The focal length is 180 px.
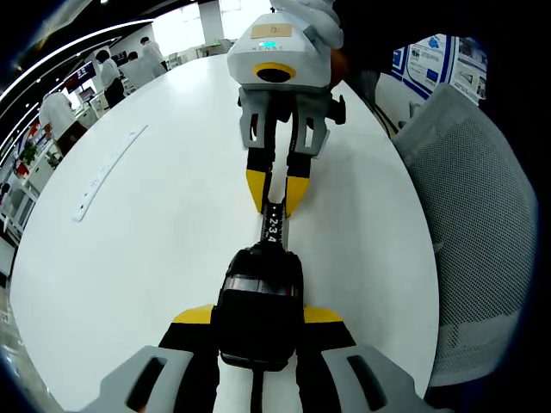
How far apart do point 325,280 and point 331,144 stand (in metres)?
0.215

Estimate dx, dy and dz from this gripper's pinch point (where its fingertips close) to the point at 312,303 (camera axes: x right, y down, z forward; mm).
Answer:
(39, 20, 35)

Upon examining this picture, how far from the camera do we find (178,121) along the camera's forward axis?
0.348m

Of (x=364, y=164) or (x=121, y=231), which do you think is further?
(x=364, y=164)

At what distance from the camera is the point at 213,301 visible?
15.5 centimetres

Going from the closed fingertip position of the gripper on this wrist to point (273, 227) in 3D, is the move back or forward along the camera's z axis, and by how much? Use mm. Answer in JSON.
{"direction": "forward", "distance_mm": 70}

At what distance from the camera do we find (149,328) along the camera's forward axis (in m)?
0.137

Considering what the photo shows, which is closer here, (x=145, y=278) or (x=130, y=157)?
(x=145, y=278)

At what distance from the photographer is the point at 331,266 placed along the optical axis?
16.8 centimetres

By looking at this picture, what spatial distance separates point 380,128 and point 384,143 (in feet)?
0.211

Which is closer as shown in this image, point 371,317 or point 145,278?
point 371,317

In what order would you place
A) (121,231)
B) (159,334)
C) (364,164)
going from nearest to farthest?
(159,334)
(121,231)
(364,164)

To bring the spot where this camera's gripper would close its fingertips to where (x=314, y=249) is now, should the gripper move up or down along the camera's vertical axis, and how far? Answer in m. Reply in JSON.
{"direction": "up", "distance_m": 0.027}

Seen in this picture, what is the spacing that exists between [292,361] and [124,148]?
0.520 m

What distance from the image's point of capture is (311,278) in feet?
0.536

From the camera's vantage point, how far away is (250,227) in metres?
0.195

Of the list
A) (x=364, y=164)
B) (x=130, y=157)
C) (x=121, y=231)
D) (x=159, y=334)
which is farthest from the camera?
(x=130, y=157)

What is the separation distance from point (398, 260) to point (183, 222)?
25.5 cm

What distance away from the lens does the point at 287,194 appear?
18.1 centimetres

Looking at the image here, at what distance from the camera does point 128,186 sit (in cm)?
24.8

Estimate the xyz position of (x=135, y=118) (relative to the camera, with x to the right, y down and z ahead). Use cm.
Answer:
(-44.5, -33.9, 43.2)

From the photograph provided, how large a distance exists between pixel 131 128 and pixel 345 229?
1.978 feet

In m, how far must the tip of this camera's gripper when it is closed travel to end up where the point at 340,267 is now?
0.087

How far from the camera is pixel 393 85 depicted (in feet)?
4.466

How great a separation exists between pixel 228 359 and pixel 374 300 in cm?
14.5

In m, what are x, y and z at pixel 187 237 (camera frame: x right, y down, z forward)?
(-0.089, 0.022, 0.191)

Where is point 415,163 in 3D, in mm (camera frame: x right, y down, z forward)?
(268, -97, 236)
